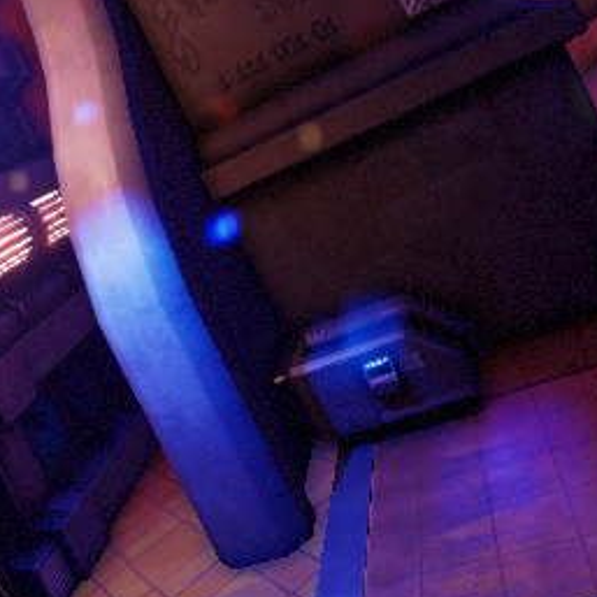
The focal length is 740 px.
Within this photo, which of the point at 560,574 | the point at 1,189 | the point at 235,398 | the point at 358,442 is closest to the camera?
the point at 560,574

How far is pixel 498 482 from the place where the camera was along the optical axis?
8558 millimetres

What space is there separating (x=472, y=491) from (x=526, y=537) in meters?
0.97

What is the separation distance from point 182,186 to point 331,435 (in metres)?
3.71

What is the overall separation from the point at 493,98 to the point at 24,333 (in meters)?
7.41

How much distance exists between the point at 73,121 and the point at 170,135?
1.92 meters

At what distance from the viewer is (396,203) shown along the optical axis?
1086cm

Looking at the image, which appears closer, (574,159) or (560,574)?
(560,574)

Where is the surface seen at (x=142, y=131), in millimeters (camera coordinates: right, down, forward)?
(-1886, -2030, 8661)

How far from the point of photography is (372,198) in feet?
35.7

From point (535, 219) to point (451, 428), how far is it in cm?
304

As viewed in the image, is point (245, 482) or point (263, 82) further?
point (263, 82)

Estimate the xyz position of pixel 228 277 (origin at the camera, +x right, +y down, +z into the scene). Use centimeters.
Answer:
(-100, -33, 1029)

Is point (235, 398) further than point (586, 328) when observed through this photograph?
No

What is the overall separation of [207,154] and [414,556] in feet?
19.6

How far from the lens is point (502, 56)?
32.0ft

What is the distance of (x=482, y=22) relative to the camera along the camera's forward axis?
9970 mm

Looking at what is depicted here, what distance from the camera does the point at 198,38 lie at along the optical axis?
424 inches

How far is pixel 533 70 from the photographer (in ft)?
32.9

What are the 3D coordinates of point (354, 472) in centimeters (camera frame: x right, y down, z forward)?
(55, 199, 980)

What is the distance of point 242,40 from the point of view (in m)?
10.7

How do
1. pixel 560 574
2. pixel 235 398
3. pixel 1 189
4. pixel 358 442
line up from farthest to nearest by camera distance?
pixel 1 189
pixel 358 442
pixel 235 398
pixel 560 574

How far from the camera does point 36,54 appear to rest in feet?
43.3
